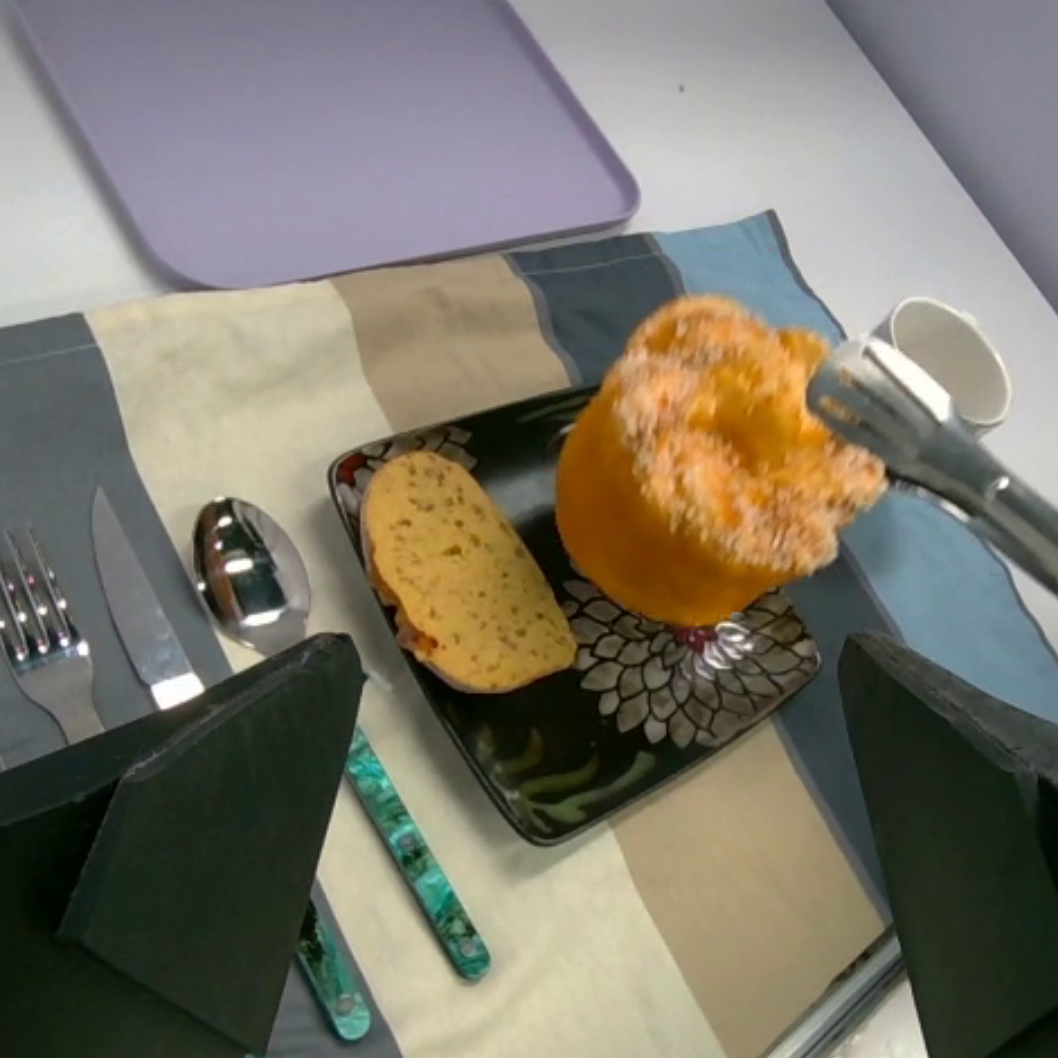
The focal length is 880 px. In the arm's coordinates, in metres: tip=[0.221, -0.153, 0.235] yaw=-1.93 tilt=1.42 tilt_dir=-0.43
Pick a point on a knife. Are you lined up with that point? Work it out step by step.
Knife: pixel (151, 642)
Where the gripper would land, going straight down: (361, 869)
Gap right in the image: about -0.090 m
Gap up in the image: about 0.076 m
Image right, in the arm's axes = (cos(yaw), sin(yaw)) = (cos(-1.93), sin(-1.93)) = (-0.352, -0.936)
Image up, in the arm's axes = (-sin(yaw), cos(yaw)) = (0.936, -0.352)
Move = gap right * image right + gap up * image up = -0.090 * (-0.352, -0.936) + 0.076 * (0.936, -0.352) = (0.103, 0.057) m
New position = tip + move = (0.221, -0.153) + (0.103, 0.057) = (0.324, -0.096) m
Length of the move = sqrt(0.103^2 + 0.057^2) = 0.118 m
Lined up (within 0.02 m)? 0.118 >= 0.02, so no
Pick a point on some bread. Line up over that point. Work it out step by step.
Bread: pixel (480, 617)
Where the gripper would land, going straight down: (361, 869)
Gap right in the image: about 0.029 m
Gap up in the image: about 0.094 m
Image right, in the arm's axes = (cos(yaw), sin(yaw)) = (cos(-1.93), sin(-1.93)) = (-0.352, -0.936)
Image up, in the arm's axes = (-sin(yaw), cos(yaw)) = (0.936, -0.352)
Move = gap right * image right + gap up * image up = 0.029 * (-0.352, -0.936) + 0.094 * (0.936, -0.352) = (0.078, -0.060) m
New position = tip + move = (0.221, -0.153) + (0.078, -0.060) = (0.299, -0.213) m
Length of the move = sqrt(0.078^2 + (-0.060)^2) = 0.098 m
Lined up to begin with (within 0.02 m)? 0.098 >= 0.02, so no
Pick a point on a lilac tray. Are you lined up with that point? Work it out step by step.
Lilac tray: pixel (280, 140)
Where the gripper would land, going straight down: (361, 869)
Gap right in the image: about -0.097 m
Gap up in the image: about 0.370 m
Image right, in the arm's axes = (cos(yaw), sin(yaw)) = (cos(-1.93), sin(-1.93)) = (-0.352, -0.936)
Image up, in the arm's axes = (-sin(yaw), cos(yaw)) = (0.936, -0.352)
Move = gap right * image right + gap up * image up = -0.097 * (-0.352, -0.936) + 0.370 * (0.936, -0.352) = (0.380, -0.039) m
New position = tip + move = (0.221, -0.153) + (0.380, -0.039) = (0.601, -0.192) m
Length of the move = sqrt(0.380^2 + (-0.039)^2) = 0.382 m
Lined up (within 0.02 m)? 0.382 >= 0.02, so no
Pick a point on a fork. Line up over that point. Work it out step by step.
Fork: pixel (21, 595)
Where the gripper would land, going straight down: (361, 869)
Gap right in the image: about -0.135 m
Gap up in the image: about 0.086 m
Image right, in the arm's axes = (cos(yaw), sin(yaw)) = (cos(-1.93), sin(-1.93)) = (-0.352, -0.936)
Image up, in the arm's axes = (-sin(yaw), cos(yaw)) = (0.936, -0.352)
Move = gap right * image right + gap up * image up = -0.135 * (-0.352, -0.936) + 0.086 * (0.936, -0.352) = (0.128, 0.096) m
New position = tip + move = (0.221, -0.153) + (0.128, 0.096) = (0.349, -0.057) m
Length of the move = sqrt(0.128^2 + 0.096^2) = 0.160 m
Lined up to begin with (within 0.02 m)? 0.160 >= 0.02, so no
